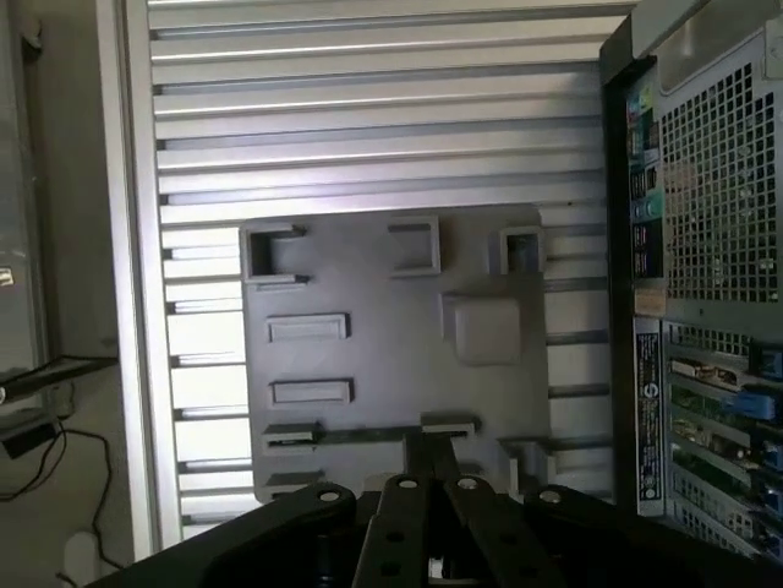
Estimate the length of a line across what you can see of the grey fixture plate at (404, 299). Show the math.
Actual size ≈ 21.5 cm
Edge pixels: (247, 360), (544, 343)
Apparent size = √((544 - 247)² + (360 - 343)²) = 297 px
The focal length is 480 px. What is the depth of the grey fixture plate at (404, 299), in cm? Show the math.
Distance = focal length · actual size / apparent size = 480 · 21.5 / 297 = 34.7 cm
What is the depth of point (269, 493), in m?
0.327
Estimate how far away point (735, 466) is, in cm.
26.4
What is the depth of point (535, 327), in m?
0.348
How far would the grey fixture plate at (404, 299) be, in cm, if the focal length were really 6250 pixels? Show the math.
Distance = focal length · actual size / apparent size = 6250 · 21.5 / 297 = 452.4 cm
